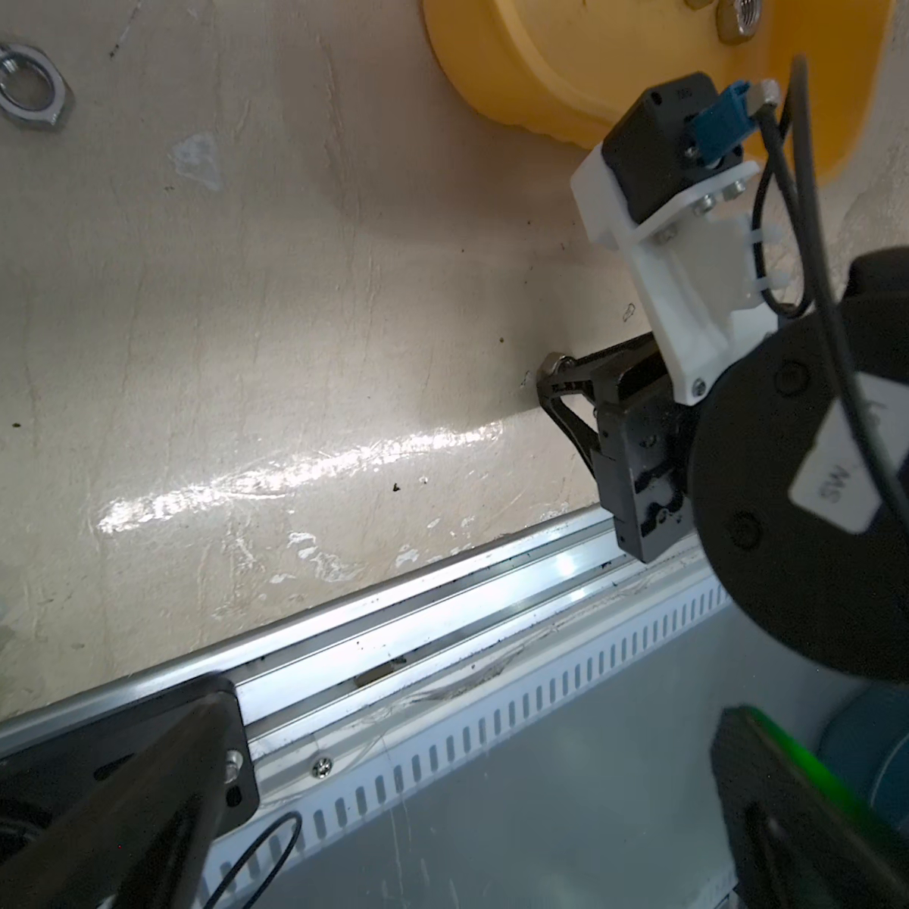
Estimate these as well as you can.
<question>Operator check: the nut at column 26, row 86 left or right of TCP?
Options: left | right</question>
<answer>left</answer>
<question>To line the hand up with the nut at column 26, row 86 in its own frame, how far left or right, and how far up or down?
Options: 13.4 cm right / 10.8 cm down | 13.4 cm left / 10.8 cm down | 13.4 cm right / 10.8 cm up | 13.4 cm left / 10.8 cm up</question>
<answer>13.4 cm left / 10.8 cm up</answer>
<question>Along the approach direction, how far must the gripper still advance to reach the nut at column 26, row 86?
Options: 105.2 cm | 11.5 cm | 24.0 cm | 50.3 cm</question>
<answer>11.5 cm</answer>
